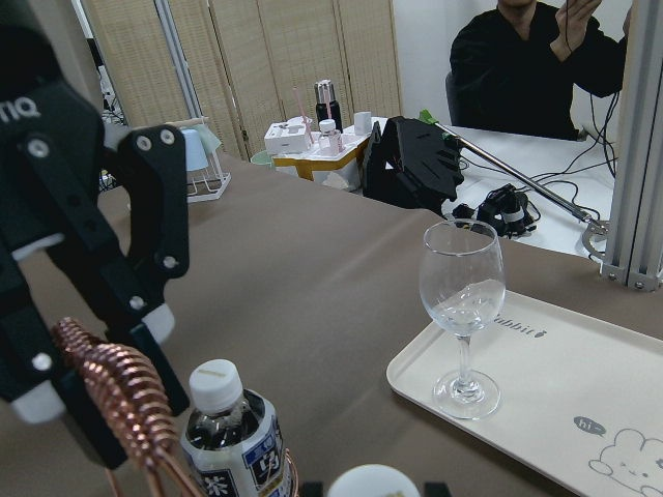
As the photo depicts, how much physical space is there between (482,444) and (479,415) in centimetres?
3.2

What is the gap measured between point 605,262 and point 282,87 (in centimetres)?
185.4

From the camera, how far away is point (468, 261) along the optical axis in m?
0.399

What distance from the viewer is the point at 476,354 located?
22.09 inches

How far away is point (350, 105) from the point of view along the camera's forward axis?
2502mm

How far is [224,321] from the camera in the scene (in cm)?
70.5

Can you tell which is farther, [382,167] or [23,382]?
[382,167]

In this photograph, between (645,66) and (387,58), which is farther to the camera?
(387,58)

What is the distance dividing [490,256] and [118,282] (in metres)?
0.315

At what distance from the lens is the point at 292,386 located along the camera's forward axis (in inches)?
22.41

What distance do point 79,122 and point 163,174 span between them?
32mm

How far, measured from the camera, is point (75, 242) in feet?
0.508

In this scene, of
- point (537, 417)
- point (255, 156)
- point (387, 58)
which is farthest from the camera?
point (387, 58)

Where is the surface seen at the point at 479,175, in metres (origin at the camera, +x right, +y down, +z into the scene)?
(0.376, -0.184, 1.230)

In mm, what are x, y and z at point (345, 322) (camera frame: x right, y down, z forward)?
(17, 103, 654)

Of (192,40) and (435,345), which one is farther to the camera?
(192,40)

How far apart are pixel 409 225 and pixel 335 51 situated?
69.07 inches

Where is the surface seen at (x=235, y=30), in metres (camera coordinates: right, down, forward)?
(-0.382, -0.852, 1.884)

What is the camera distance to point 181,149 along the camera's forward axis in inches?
7.32

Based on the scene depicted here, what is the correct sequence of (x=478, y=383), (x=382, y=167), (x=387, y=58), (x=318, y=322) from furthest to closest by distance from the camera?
1. (x=387, y=58)
2. (x=382, y=167)
3. (x=318, y=322)
4. (x=478, y=383)

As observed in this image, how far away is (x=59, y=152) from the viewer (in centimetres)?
15.0

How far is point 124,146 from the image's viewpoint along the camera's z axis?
0.573 ft
